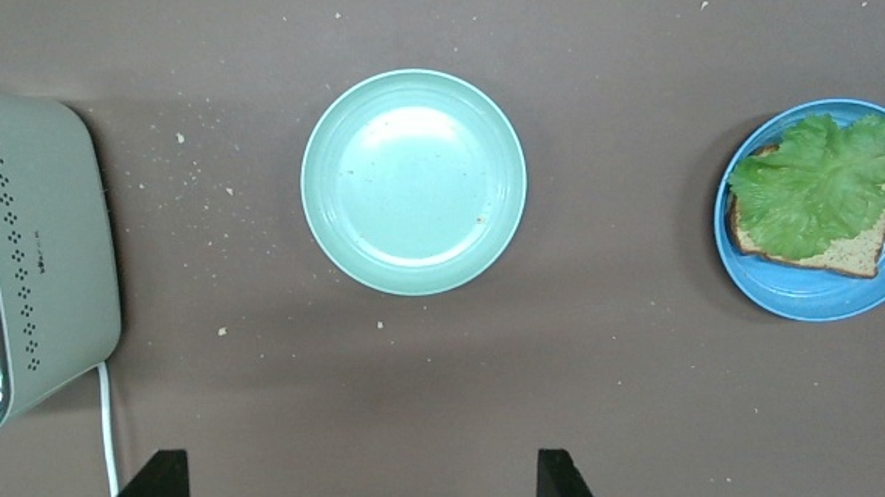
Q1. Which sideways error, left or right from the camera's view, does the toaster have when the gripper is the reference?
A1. left

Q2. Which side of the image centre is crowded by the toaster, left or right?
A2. left

